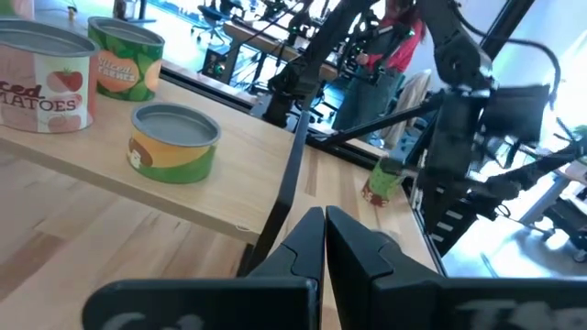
<question>quick check: the spot at pixel x=215, y=277 or the spot at pixel x=368, y=238 closer to cam? Answer in a sentence.</question>
<answer>Looking at the spot at pixel x=215, y=277 and the spot at pixel x=368, y=238, the camera sits closer to the spot at pixel x=368, y=238.</answer>
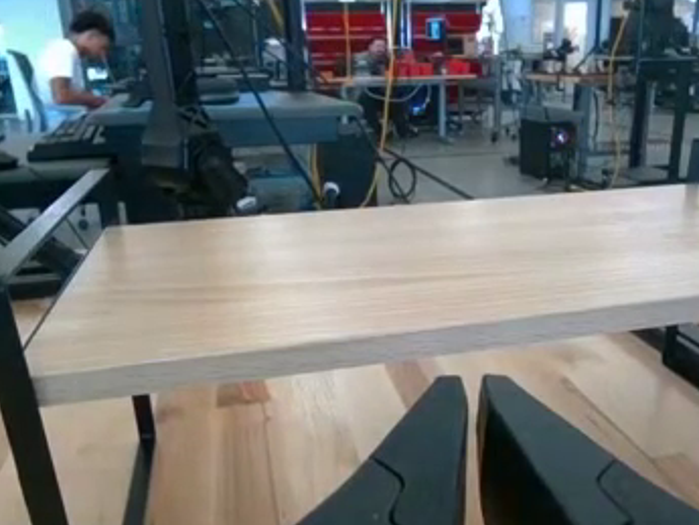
<question>quick check: the spot at pixel x=252, y=309 or the spot at pixel x=270, y=412 closer to cam? Answer in a sentence.</question>
<answer>Looking at the spot at pixel x=252, y=309 and the spot at pixel x=270, y=412, the camera sits closer to the spot at pixel x=252, y=309.</answer>
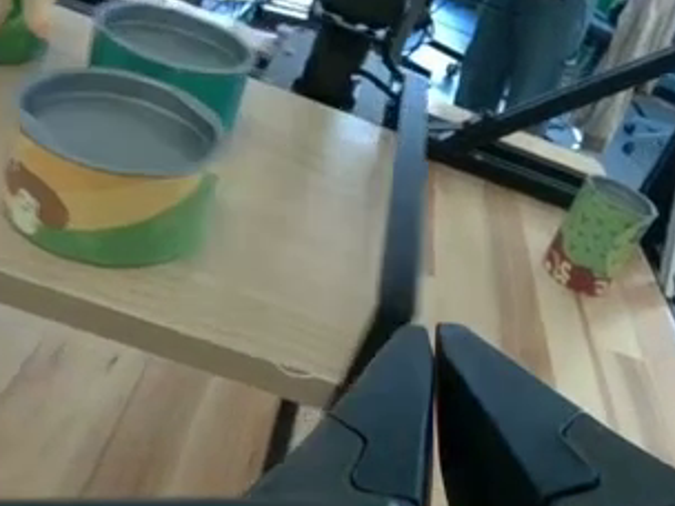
<question>quick check: the spot at pixel x=545, y=156 or the spot at pixel x=529, y=78 closer to cam? Answer in a sentence.</question>
<answer>Looking at the spot at pixel x=545, y=156 and the spot at pixel x=529, y=78, the camera sits closer to the spot at pixel x=545, y=156.</answer>
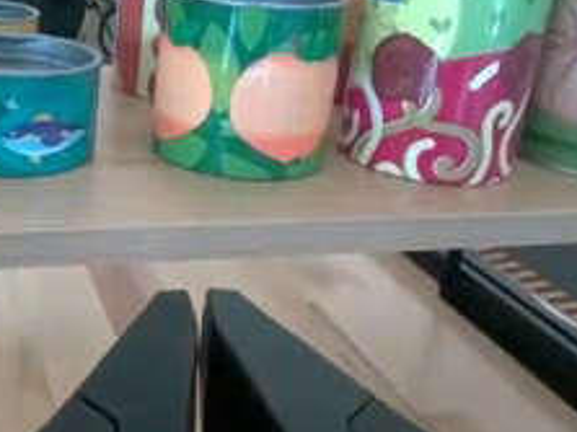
<question>quick check: the spot at pixel x=324, y=247 or the spot at pixel x=397, y=389 closer to cam? Answer in a sentence.</question>
<answer>Looking at the spot at pixel x=324, y=247 and the spot at pixel x=397, y=389, the camera sits closer to the spot at pixel x=324, y=247.</answer>
